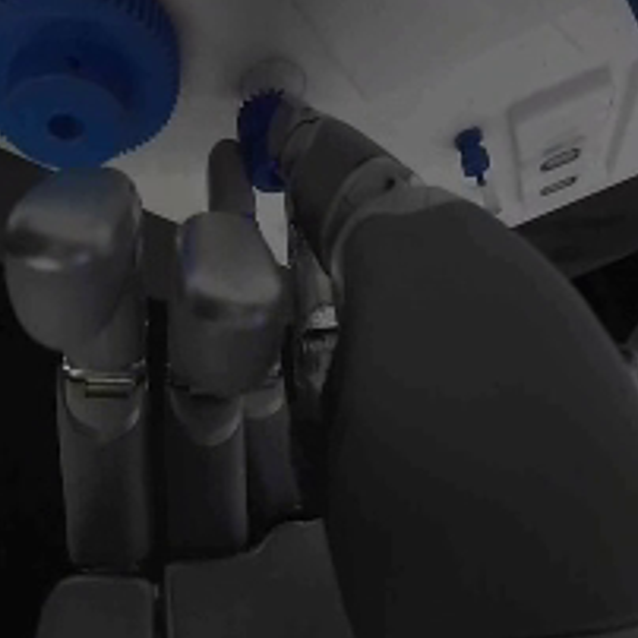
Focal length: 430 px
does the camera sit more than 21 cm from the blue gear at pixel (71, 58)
no
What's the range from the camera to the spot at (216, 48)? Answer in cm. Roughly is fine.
~11 cm
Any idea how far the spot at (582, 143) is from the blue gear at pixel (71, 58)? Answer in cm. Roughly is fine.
~23 cm
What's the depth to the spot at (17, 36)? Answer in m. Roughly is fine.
~0.08 m
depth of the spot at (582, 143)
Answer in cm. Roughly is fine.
~19 cm
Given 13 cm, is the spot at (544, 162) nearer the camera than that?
no
